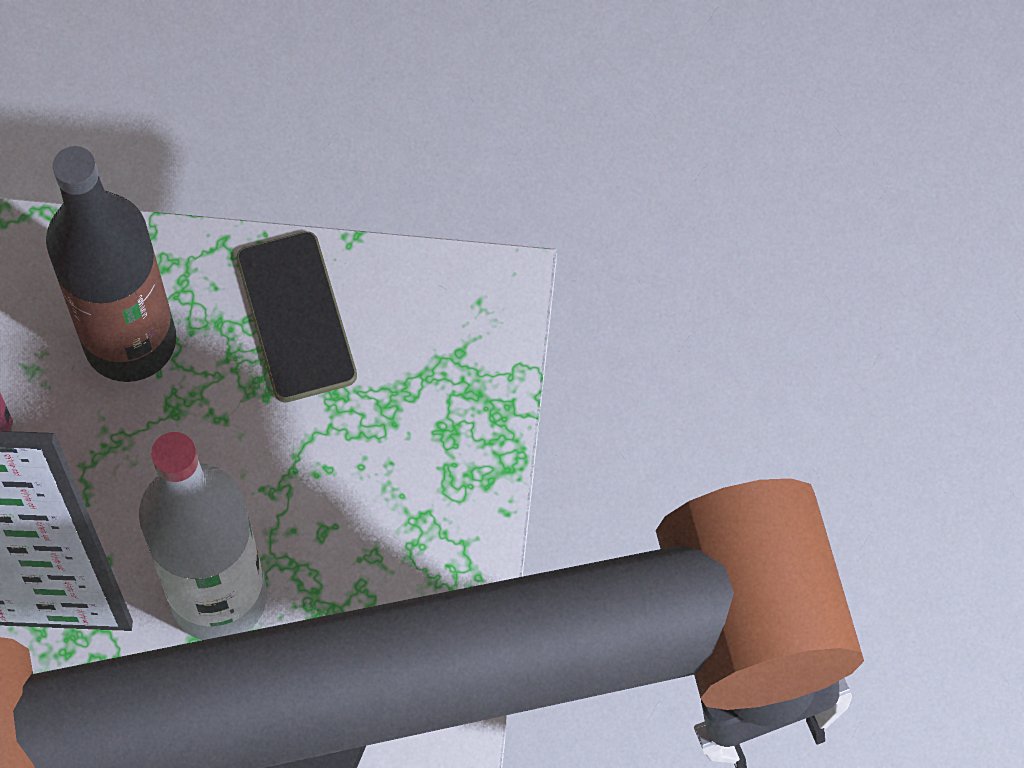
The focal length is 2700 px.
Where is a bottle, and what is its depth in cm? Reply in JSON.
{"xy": [201, 542], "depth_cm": 190.3}
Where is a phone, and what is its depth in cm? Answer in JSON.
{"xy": [296, 317], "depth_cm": 218.6}
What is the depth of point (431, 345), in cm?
218.5
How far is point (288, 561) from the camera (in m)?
2.112
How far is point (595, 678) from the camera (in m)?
1.557
